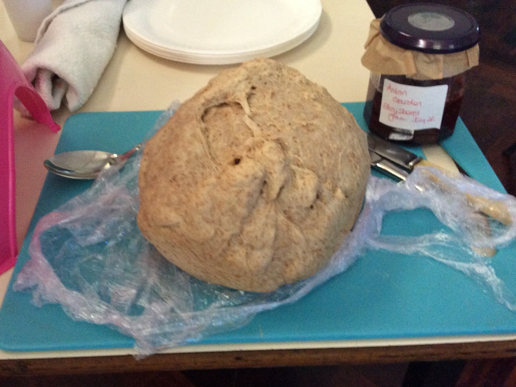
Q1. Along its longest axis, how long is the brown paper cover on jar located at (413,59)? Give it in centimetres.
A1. about 8.0cm

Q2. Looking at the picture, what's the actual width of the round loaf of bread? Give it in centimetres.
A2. about 14.0cm

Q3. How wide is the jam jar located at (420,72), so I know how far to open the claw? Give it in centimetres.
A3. about 7.4cm

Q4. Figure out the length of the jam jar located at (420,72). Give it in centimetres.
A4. about 10.4cm

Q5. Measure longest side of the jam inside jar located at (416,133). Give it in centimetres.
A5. about 7.4cm

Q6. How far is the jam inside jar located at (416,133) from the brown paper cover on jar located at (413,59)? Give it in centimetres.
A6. about 6.3cm

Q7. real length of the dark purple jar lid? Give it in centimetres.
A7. about 7.0cm

